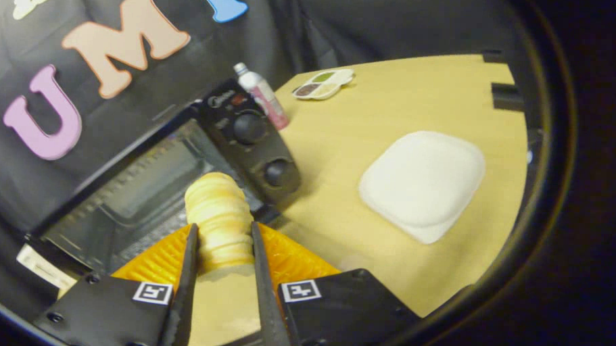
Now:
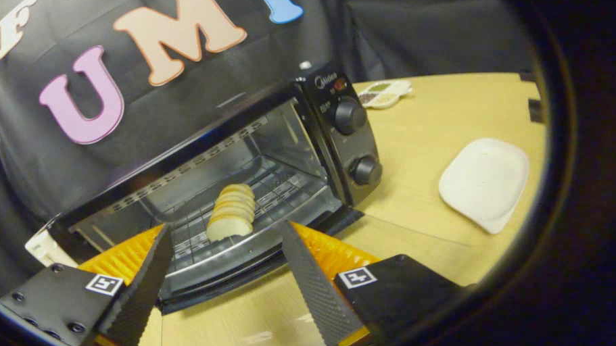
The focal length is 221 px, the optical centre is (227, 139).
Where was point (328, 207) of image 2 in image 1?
[251, 207]
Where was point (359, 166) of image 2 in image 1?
[269, 170]
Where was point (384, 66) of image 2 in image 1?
[336, 52]
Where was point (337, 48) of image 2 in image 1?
[284, 41]
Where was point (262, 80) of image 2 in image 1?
[207, 81]
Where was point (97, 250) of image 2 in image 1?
[67, 254]
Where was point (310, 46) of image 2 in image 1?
[256, 41]
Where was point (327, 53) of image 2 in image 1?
[274, 47]
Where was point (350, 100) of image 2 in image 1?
[250, 112]
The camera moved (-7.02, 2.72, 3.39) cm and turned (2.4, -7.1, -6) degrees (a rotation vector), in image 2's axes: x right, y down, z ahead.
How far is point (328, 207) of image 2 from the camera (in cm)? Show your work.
In image 1: (251, 207)
Lens distortion: too large to triangulate
Depth ≈ 23.7 cm
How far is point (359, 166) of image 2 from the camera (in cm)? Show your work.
In image 1: (269, 170)
Lens distortion: too large to triangulate
Depth ≈ 21.6 cm
